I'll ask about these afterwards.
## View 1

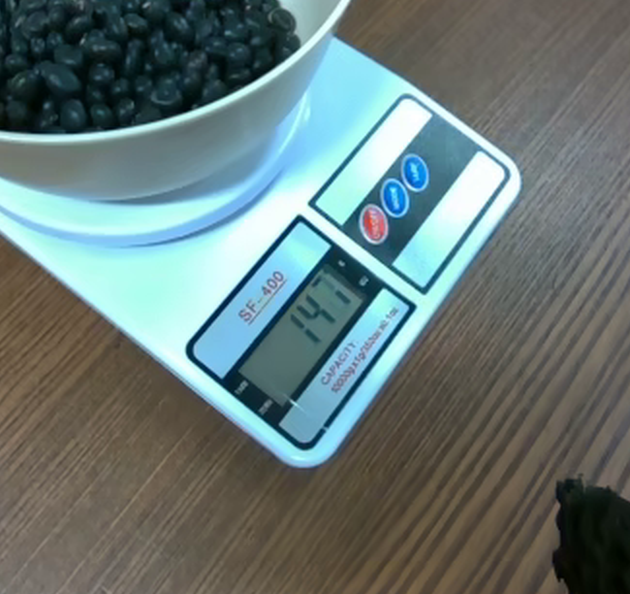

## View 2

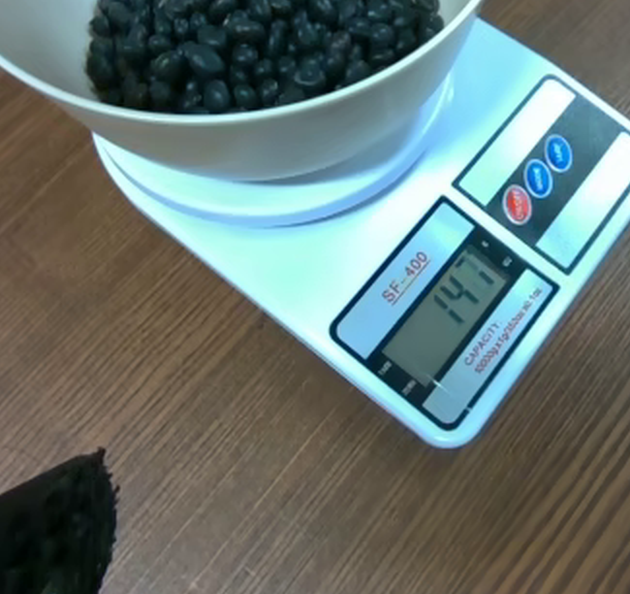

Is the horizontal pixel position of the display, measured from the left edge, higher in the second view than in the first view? yes
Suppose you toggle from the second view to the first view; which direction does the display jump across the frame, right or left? left
